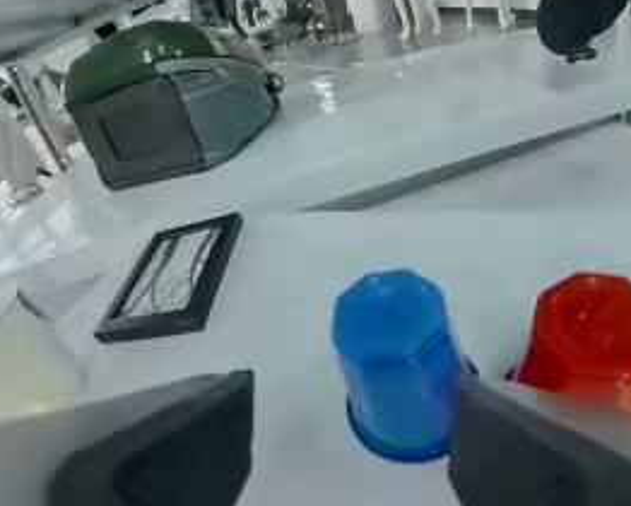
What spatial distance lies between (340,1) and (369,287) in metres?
4.614

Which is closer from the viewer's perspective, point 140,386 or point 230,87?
point 140,386

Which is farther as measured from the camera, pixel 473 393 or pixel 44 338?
pixel 44 338

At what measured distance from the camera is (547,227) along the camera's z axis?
9.32 inches

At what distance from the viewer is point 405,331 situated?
0.431ft

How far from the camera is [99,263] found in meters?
0.498

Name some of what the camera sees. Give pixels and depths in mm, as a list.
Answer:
- red plastic cup (593,336): 101 mm

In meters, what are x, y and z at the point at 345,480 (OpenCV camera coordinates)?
(0.013, 0.113, 0.168)

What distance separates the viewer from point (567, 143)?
1085 mm

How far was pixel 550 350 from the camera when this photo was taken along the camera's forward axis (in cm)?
10.8

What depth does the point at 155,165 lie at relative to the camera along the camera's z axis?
0.572m

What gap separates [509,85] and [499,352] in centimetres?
53.1

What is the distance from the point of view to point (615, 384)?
0.298 ft

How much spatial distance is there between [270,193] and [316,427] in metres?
0.320

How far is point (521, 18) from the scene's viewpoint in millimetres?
2626

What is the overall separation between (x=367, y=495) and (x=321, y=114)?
60.8 cm

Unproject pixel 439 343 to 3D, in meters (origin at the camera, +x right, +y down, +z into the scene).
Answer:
(0.045, 0.035, 0.130)

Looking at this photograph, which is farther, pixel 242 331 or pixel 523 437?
pixel 242 331
